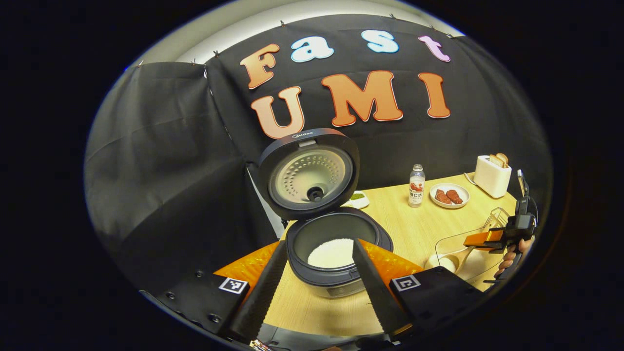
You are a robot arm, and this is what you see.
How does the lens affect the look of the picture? Round fisheye view with dark corners
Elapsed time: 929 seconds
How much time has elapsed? The elapsed time is 929 seconds.
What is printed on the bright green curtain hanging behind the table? The curtain is black rather than green, and the letters on it spell "Fast UMI".
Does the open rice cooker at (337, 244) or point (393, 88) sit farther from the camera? Between the open rice cooker at (337, 244) and point (393, 88), the object deeper in the scene is point (393, 88).
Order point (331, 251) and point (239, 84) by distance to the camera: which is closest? Looking at point (331, 251) and point (239, 84), what sits nearer the lens is point (331, 251).
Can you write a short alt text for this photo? Fisheye view of a gripper facing an open rice cooker on a wooden table, with a toaster, a bottle and a plate of food nearby.
